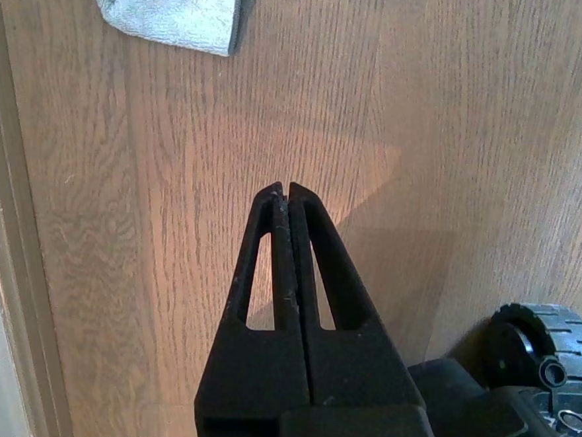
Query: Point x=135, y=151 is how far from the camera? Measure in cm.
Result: About 46.2 centimetres
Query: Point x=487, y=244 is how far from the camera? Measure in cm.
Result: About 54.5 centimetres
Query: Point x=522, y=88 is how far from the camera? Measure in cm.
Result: About 47.2 centimetres
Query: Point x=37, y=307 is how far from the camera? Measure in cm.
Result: About 49.6 centimetres
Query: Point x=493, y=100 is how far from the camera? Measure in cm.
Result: About 47.5 centimetres
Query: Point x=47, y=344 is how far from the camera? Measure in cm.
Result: About 52.9 centimetres
